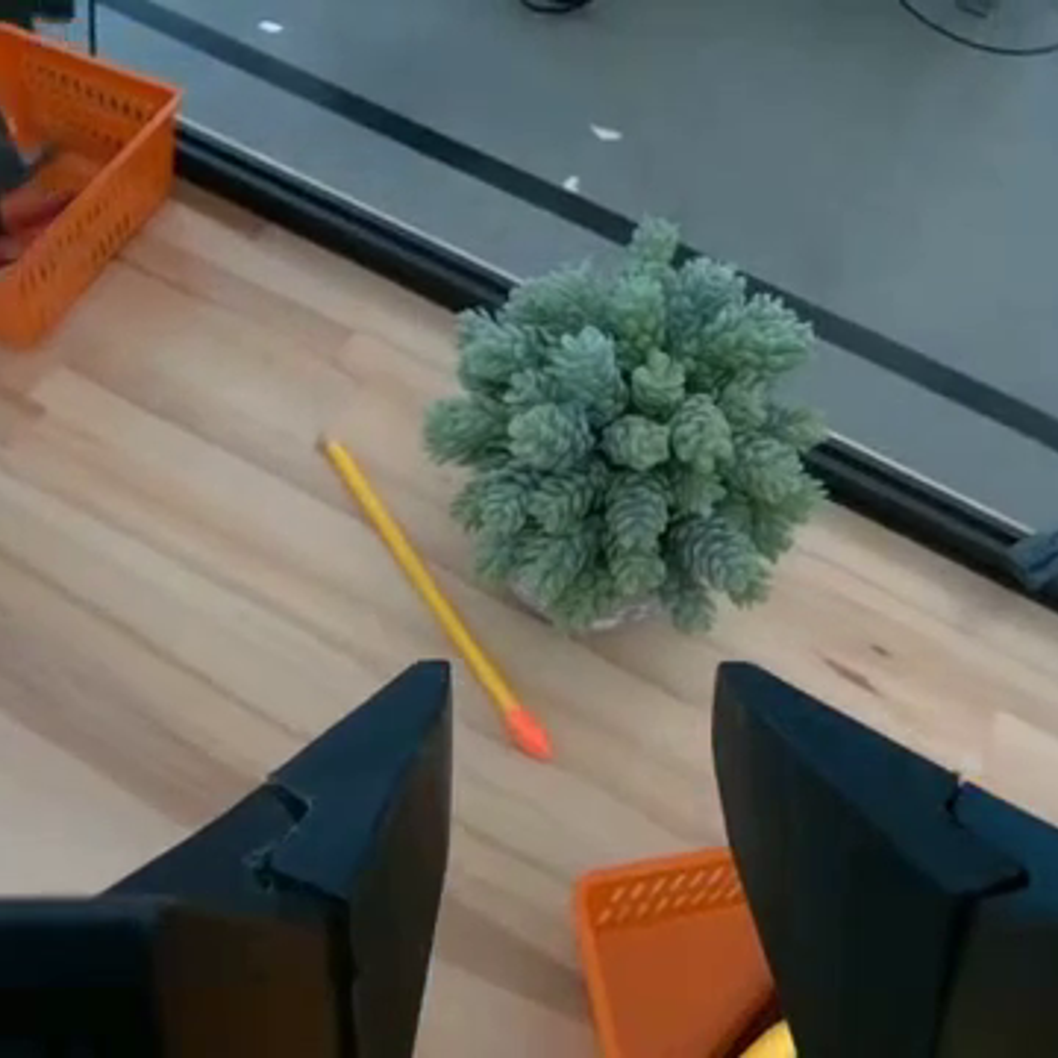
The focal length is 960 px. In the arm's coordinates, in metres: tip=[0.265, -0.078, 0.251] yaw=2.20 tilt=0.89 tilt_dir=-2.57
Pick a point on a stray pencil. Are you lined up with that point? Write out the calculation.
Stray pencil: at (430, 592)
Where the gripper would land, going straight down: (479, 965)
Gap right in the picture ≈ -0.024 m
Gap up in the picture ≈ 0.145 m
Picture right, in the arm's axes = (cos(yaw), sin(yaw)) = (cos(2.20), sin(2.20)) = (-0.589, 0.808)
Picture up, in the arm's axes = (-sin(yaw), cos(yaw)) = (-0.808, -0.589)
Move = gap right × picture right + gap up × picture up = -0.024 × (-0.589, 0.808) + 0.145 × (-0.808, -0.589) = (-0.103, -0.105) m
Goal = tip + move = (0.265, -0.078) + (-0.103, -0.105) = (0.162, -0.183) m
Distance to move = √((-0.103)² + (-0.105)²) = 0.147 m
Lined up (within 0.02 m)? 0.147 ≥ 0.02, so no
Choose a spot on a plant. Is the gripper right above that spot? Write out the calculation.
Plant: at (636, 427)
Where the gripper would land, going straight down: (479, 965)
Gap right in the picture ≈ 0.040 m
Gap up in the picture ≈ 0.144 m
Picture right, in the arm's axes = (cos(yaw), sin(yaw)) = (cos(2.20), sin(2.20)) = (-0.589, 0.808)
Picture up, in the arm's axes = (-sin(yaw), cos(yaw)) = (-0.808, -0.589)
Move = gap right × picture right + gap up × picture up = 0.040 × (-0.589, 0.808) + 0.144 × (-0.808, -0.589) = (-0.140, -0.052) m
Goal = tip + move = (0.265, -0.078) + (-0.140, -0.052) = (0.125, -0.130) m
Distance to move = √((-0.140)² + (-0.052)²) = 0.149 m
Lined up (within 0.02 m)? 0.149 ≥ 0.02, so no
